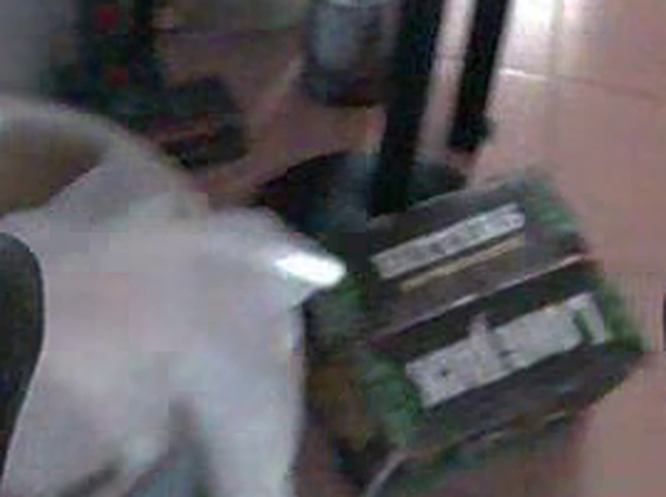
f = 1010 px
* **the point at (85, 25) vs the point at (271, 342) nearer:** the point at (271, 342)
* **the point at (449, 189) observed depth:** 97.1 cm
* **nearer item, the point at (503, 433) vs the point at (471, 171):** the point at (503, 433)
* **the point at (625, 357) camera range:** 77.0 cm
* **the point at (526, 424) observed depth:** 78.5 cm
* **point-to-point distance the point at (449, 189)–the point at (625, 357):** 26.7 cm
